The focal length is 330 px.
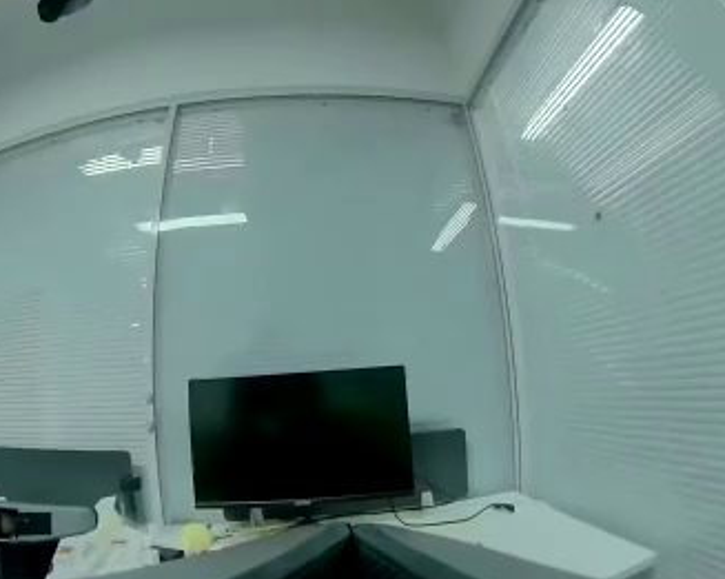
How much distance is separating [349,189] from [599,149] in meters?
0.820

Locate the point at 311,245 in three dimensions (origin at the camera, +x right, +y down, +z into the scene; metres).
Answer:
(-0.176, -0.158, 1.183)

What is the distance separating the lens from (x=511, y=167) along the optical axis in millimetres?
1188

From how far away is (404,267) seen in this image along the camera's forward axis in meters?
1.203

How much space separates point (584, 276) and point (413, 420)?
0.679 m

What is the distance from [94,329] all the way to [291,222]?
0.807 meters

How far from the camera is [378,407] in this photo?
0.870 m

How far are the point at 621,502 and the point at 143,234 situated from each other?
67.03 inches

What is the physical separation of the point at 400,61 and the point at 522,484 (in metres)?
1.908

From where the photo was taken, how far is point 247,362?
103.4 centimetres

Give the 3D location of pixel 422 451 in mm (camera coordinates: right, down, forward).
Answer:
(197, 508, 974)

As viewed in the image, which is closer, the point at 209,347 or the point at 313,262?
the point at 209,347

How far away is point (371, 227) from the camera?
1.233 m

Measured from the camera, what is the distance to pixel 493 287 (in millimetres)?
1230

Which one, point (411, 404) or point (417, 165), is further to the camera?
point (417, 165)

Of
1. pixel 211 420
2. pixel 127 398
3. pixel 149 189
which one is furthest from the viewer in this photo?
pixel 149 189

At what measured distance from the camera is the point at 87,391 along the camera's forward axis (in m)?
0.927

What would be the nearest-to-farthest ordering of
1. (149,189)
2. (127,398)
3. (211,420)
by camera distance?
(211,420)
(127,398)
(149,189)

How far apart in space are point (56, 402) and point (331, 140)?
4.716 feet

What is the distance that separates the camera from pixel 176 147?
49.24 inches

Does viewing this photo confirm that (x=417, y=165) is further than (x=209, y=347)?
Yes

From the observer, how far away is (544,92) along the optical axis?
0.971 meters

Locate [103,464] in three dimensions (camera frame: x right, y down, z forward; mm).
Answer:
(-859, 534, 821)
